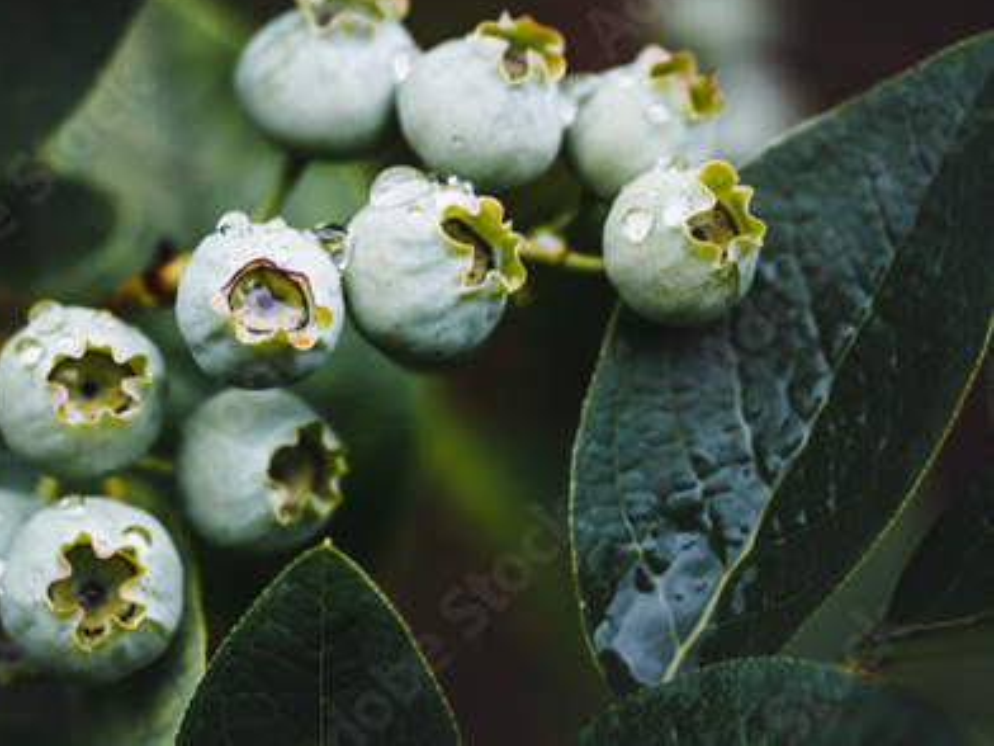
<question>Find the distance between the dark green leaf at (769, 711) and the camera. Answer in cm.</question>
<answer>about 11.4 centimetres</answer>
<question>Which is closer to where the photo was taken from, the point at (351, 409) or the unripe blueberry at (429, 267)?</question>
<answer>the unripe blueberry at (429, 267)</answer>
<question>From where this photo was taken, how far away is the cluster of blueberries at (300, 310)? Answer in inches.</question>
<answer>about 4.8 inches</answer>
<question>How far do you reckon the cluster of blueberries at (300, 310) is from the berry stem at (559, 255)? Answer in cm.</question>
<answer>about 2.1 centimetres</answer>
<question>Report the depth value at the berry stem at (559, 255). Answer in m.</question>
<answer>about 0.134 metres</answer>
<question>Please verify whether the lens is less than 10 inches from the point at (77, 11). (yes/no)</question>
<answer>yes</answer>
